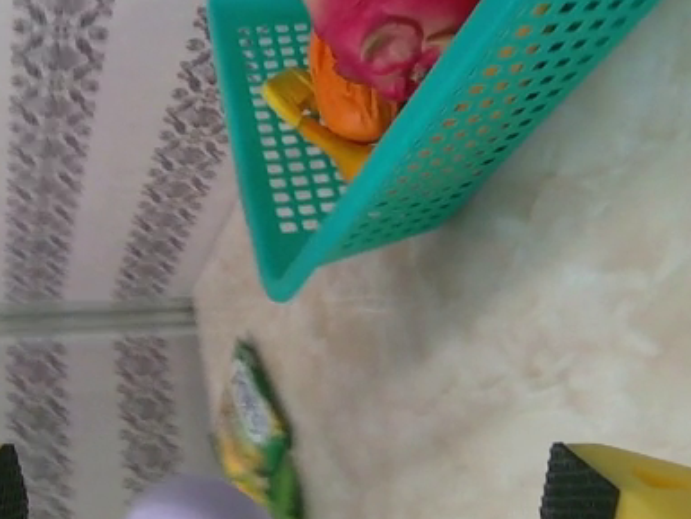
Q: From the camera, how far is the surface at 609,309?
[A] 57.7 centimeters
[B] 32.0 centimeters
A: B
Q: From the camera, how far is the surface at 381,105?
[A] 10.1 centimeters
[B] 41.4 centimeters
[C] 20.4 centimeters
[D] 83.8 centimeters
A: B
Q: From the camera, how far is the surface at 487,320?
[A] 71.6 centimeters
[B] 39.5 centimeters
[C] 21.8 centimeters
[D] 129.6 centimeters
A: B
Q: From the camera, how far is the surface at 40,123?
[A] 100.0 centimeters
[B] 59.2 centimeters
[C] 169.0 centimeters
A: B
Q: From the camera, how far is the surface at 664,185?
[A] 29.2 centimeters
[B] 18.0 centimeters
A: A
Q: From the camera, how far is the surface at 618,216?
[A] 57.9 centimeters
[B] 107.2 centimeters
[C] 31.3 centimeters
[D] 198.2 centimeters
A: C
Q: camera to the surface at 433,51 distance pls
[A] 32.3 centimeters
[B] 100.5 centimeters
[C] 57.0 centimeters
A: A
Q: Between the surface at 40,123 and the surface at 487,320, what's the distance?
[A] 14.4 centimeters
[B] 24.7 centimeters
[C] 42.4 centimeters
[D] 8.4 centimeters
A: C
